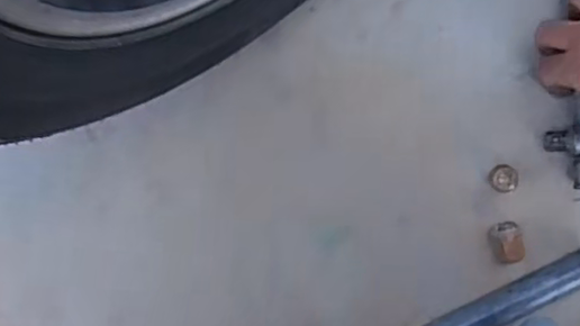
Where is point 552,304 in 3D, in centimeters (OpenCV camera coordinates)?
(19.8, 10.6, 52.4)

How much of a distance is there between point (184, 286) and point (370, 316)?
0.502ft

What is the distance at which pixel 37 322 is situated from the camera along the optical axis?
611 mm

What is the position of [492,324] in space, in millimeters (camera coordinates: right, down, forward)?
(149, 118, 513)

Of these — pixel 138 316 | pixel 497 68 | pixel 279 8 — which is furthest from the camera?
pixel 138 316

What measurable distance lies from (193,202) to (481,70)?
0.847ft

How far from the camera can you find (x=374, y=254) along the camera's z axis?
1.835 ft

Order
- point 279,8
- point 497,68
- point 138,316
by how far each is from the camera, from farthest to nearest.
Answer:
1. point 138,316
2. point 497,68
3. point 279,8

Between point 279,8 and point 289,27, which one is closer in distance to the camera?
point 279,8

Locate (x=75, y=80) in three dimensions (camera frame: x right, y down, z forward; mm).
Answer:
(-111, -43, 371)

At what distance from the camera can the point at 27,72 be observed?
335mm

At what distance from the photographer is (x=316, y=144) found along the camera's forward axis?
1.864 feet

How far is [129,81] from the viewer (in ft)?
1.339

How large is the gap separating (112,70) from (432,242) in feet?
0.944

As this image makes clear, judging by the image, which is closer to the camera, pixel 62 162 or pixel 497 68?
pixel 497 68

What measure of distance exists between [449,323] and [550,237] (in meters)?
0.102

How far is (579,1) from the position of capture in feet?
1.528

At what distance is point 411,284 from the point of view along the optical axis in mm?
554

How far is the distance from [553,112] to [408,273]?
0.169m

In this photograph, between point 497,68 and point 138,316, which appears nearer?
point 497,68

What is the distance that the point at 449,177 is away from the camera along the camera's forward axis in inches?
21.62

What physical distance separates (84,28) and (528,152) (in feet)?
1.128

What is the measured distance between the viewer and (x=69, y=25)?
341 millimetres
